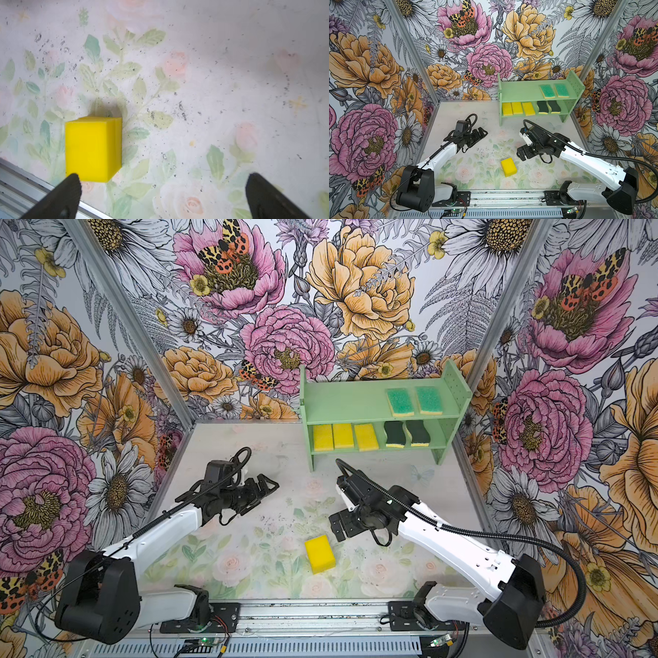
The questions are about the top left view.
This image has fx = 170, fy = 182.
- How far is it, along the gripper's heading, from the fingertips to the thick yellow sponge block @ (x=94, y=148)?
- 13 centimetres.
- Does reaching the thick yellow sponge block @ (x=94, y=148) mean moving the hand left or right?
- Left.
